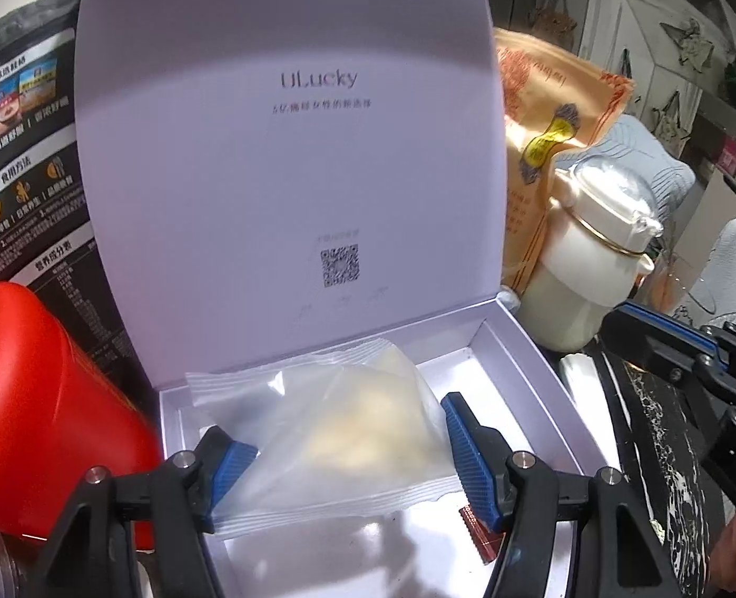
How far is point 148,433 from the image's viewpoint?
0.13 m

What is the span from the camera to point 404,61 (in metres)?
0.13

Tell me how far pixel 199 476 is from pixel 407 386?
78mm

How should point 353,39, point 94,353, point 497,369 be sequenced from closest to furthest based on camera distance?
point 353,39, point 94,353, point 497,369

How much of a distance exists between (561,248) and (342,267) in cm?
15.6

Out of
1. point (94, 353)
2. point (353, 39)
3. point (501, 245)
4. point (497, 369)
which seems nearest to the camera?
point (353, 39)

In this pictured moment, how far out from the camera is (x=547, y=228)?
0.676ft

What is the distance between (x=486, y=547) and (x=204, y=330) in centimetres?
20.2

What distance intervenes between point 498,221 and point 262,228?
139mm

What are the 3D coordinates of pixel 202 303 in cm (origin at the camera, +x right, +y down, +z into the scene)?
(-7.6, 0.1, 13.5)

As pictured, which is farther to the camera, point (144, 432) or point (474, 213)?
point (474, 213)

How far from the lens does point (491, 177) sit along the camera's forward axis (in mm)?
171

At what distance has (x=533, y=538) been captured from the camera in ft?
0.15

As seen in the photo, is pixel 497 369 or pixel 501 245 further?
pixel 497 369

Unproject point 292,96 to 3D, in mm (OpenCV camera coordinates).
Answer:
(-31, -86, 116)

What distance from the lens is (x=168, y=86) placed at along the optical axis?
0.303 ft

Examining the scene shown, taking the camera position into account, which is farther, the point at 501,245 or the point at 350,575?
the point at 501,245

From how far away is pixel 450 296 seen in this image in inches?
7.63

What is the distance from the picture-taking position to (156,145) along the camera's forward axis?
10.0 cm

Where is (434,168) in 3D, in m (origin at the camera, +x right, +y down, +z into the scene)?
(0.035, -0.067, 0.155)

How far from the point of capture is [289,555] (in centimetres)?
13.6

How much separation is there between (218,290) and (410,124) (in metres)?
0.12

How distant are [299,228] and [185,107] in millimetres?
76
